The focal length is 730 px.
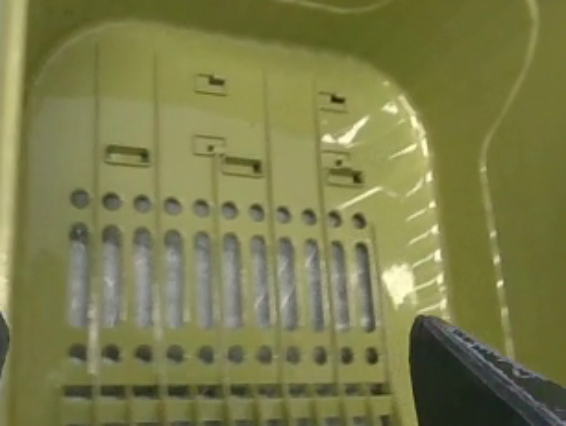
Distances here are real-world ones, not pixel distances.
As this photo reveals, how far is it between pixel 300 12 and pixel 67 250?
178mm

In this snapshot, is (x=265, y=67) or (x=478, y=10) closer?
(x=478, y=10)

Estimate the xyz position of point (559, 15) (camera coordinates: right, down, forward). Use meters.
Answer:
(0.127, -0.091, 0.347)

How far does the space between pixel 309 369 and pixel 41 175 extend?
16.6cm

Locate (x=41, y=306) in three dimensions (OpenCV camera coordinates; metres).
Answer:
(-0.111, 0.043, 0.326)

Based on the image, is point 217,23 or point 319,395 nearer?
point 319,395

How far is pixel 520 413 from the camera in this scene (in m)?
0.093

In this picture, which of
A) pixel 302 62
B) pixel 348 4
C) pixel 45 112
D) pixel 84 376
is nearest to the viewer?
pixel 84 376

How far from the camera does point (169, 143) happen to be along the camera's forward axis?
14.88 inches

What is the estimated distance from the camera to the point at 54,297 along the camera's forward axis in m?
0.330

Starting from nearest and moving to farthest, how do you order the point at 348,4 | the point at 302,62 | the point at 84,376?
the point at 84,376, the point at 348,4, the point at 302,62

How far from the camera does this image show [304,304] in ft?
1.247

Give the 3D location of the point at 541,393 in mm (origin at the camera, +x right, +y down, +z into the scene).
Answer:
(36, 25, 101)

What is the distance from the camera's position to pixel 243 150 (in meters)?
0.394

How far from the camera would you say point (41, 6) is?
0.326 meters

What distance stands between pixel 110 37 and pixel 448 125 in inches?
7.59

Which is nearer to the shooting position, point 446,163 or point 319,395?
point 319,395

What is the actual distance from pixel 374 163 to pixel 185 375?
6.46 inches

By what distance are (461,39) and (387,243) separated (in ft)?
0.377

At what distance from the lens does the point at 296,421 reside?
0.360 metres

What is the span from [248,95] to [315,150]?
0.048 m

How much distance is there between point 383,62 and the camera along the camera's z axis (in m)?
0.426

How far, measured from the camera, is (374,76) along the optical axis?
434mm
